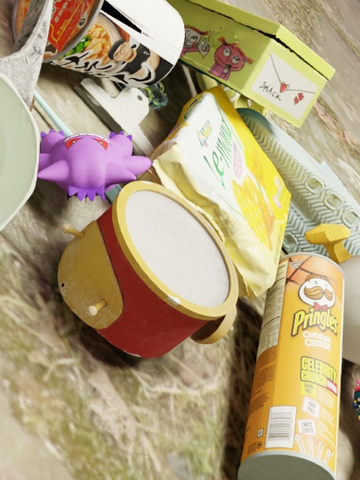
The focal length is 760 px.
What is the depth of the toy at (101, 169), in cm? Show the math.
Endpoints: (38, 163), (151, 165)
Physical size ≈ 8.8 cm
Apparent size = √((151 - 38)² + (165 - 163)²) = 113 px
Distance = focal length × physical size / apparent size = 760 × 8.8 / 113 = 59.2 cm
